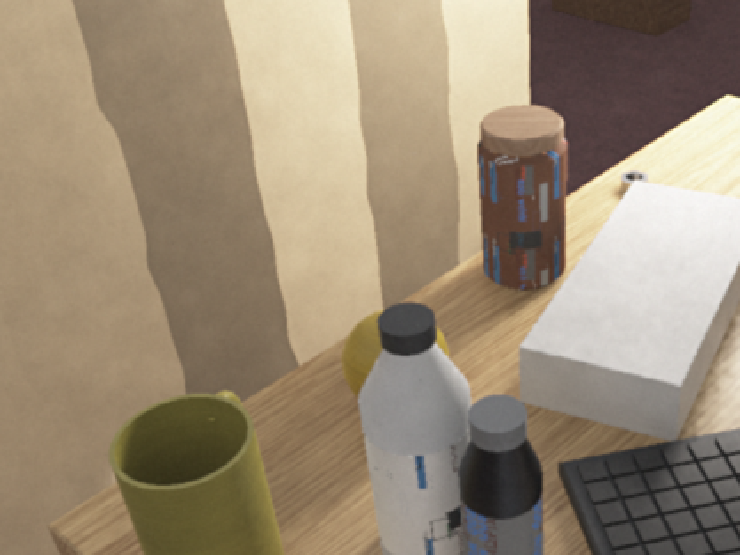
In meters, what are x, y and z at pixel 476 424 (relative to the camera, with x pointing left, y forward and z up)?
(-0.054, 0.513, -0.074)

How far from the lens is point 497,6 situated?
4.130ft

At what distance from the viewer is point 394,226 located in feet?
4.153

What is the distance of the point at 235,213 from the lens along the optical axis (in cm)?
108.9

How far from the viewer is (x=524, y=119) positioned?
31.35 inches

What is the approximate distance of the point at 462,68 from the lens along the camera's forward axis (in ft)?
4.110

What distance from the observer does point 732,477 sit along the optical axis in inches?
24.47

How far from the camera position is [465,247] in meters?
1.379

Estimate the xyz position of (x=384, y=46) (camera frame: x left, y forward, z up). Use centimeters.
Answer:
(-1.7, 115.4, 25.1)

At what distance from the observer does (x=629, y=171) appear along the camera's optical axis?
969 mm

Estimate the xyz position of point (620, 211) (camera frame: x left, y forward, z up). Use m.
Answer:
(-0.205, 0.836, 0.054)

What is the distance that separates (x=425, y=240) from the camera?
131.5 cm
